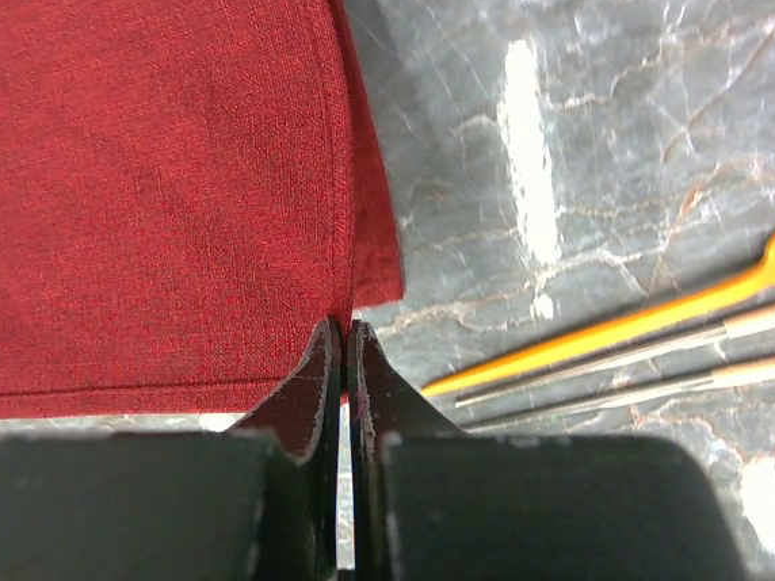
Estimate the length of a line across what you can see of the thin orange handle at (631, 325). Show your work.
Real size ≈ 12.2 cm
Opposite edges: (448, 392), (768, 275)
Apparent size = √((768 - 448)² + (392 - 275)²) = 341 px
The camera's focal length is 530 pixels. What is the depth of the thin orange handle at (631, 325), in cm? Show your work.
Distance = focal length × real size / apparent size = 530 × 12.2 / 341 = 19.0 cm
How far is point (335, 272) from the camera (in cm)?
17.1
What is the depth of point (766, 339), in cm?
18.9
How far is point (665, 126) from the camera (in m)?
0.166
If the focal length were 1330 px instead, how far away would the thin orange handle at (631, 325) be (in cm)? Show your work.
Distance = focal length × real size / apparent size = 1330 × 12.2 / 341 = 47.6 cm
